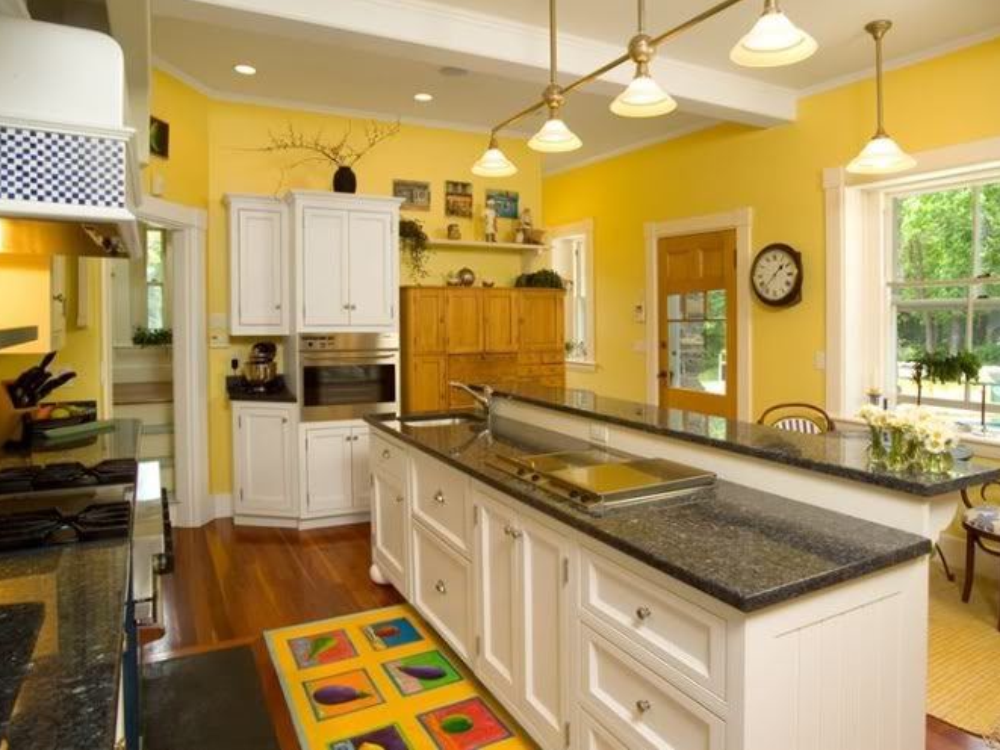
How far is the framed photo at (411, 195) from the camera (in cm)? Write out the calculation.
Edges: (392, 195), (431, 195)
Actual size ≈ 29.9 cm
Apparent size = 431 - 392 = 39 px
Focal length ≈ 690 px
Depth = focal length · actual size / apparent size = 690 · 29.9 / 39 = 529.0 cm
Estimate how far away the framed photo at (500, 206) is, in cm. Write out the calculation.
Edges: (486, 205), (519, 205)
Actual size ≈ 28.1 cm
Apparent size = 519 - 486 = 33 px
Depth = focal length · actual size / apparent size = 690 · 28.1 / 33 = 587.5 cm
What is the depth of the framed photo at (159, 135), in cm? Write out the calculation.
Edges: (159, 118), (159, 158)
Actual size ≈ 24.1 cm
Apparent size = 158 - 118 = 40 px
Depth = focal length · actual size / apparent size = 690 · 24.1 / 40 = 415.7 cm
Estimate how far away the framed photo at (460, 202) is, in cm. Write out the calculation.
Edges: (458, 181), (459, 218)
Actual size ≈ 29.6 cm
Apparent size = √((459 - 458)² + (218 - 181)²) = 37 px
Depth = focal length · actual size / apparent size = 690 · 29.6 / 37 = 552.0 cm
